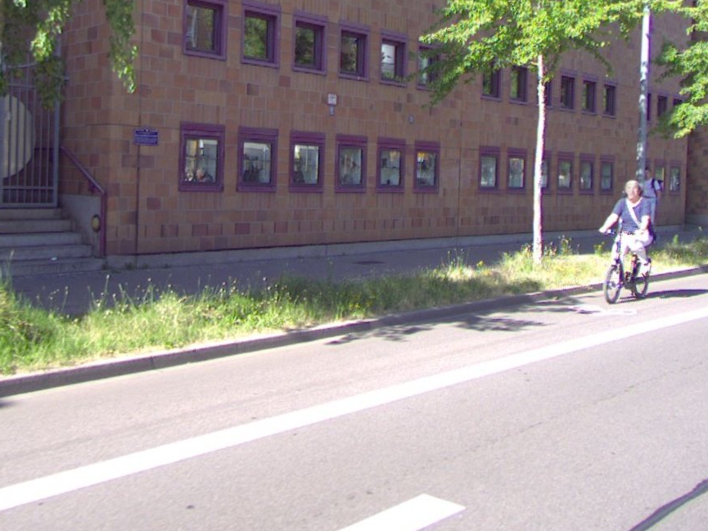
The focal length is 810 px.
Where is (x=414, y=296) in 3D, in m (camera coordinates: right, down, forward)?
(0.71, 0.36, 10.50)

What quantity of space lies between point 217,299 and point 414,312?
2.34 metres

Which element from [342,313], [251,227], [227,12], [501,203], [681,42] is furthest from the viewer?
[681,42]

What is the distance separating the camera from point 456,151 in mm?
17553

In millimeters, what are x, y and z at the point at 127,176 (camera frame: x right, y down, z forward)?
(-3212, -1198, 11201)

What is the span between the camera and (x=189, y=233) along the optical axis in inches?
480

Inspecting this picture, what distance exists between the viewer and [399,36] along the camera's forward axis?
1583 centimetres

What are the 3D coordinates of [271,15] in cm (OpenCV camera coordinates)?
(-134, -399, 1323)

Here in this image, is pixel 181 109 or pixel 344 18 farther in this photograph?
pixel 344 18

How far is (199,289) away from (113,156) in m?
2.52

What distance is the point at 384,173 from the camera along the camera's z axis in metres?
15.9

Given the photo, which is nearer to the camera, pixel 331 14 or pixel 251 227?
pixel 251 227

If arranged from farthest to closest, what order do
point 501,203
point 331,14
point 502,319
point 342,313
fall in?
point 501,203 > point 331,14 > point 502,319 > point 342,313

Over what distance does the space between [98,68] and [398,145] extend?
262 inches

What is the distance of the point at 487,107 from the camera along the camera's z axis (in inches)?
723

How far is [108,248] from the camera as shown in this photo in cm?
1112

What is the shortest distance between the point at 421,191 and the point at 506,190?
3208 millimetres

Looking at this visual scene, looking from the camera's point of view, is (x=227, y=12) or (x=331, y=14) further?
(x=331, y=14)

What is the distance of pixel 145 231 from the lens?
11.5m

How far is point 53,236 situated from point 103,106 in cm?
193

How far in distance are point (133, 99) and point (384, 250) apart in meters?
6.18

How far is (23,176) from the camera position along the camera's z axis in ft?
41.4

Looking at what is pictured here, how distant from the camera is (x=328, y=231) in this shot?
48.1 ft
